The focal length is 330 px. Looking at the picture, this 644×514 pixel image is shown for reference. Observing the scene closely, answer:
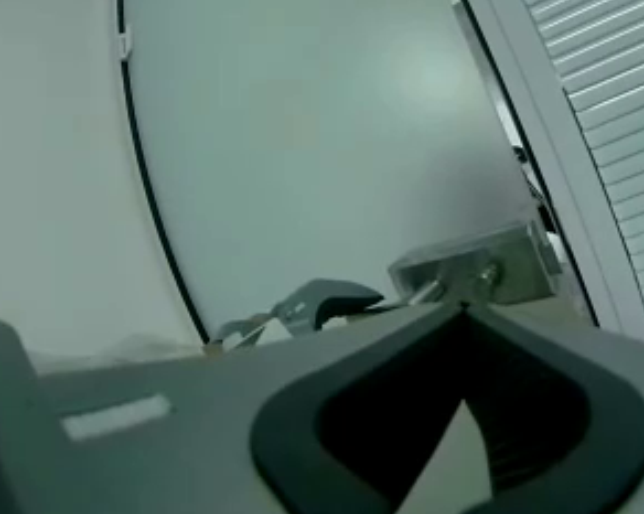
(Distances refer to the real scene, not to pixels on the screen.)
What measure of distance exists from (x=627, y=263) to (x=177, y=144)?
0.82 metres

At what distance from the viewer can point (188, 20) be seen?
609 millimetres

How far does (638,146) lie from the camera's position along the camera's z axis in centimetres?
22.0

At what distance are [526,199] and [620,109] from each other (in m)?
0.15

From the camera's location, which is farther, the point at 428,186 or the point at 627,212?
the point at 428,186

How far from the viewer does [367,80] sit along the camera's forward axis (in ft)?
1.30

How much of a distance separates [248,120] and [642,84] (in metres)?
0.58

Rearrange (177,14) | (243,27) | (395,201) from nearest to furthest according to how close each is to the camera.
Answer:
(395,201), (243,27), (177,14)

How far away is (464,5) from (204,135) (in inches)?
21.26

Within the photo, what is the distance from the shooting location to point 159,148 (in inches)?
30.94

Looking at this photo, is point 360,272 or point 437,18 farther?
point 360,272

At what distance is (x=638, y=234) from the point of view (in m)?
0.25

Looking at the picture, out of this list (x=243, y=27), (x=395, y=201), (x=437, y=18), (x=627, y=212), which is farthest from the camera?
(x=243, y=27)

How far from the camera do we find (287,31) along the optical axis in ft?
1.49

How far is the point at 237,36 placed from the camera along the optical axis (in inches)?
20.75

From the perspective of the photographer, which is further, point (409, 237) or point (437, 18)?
point (409, 237)

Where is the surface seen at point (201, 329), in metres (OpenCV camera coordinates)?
(-0.296, 0.182, 0.900)

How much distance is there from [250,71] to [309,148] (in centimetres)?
18.2

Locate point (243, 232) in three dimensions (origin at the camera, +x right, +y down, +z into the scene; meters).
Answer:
(-0.144, -0.041, 0.661)

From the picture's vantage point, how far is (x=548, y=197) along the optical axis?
0.948ft

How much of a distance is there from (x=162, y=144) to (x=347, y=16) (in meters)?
0.56

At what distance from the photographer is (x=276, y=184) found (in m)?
0.56

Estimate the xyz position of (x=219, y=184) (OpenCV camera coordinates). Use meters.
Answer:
(-0.199, -0.129, 0.665)
